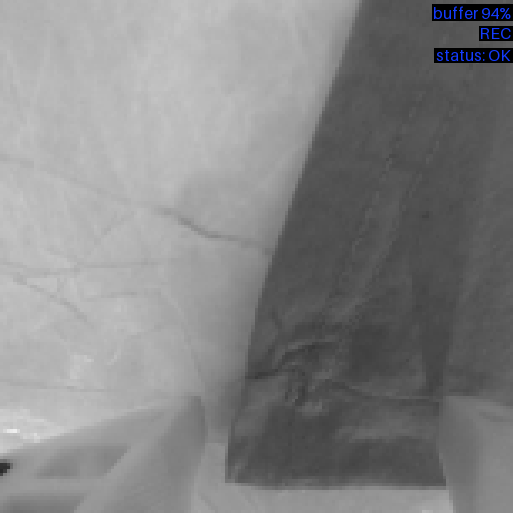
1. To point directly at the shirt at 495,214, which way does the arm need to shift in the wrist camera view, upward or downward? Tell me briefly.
Up, in its own frame.
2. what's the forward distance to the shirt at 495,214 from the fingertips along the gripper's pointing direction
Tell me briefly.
Estimated 0.006 metres.
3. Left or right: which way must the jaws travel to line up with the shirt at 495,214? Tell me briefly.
Looks like right.
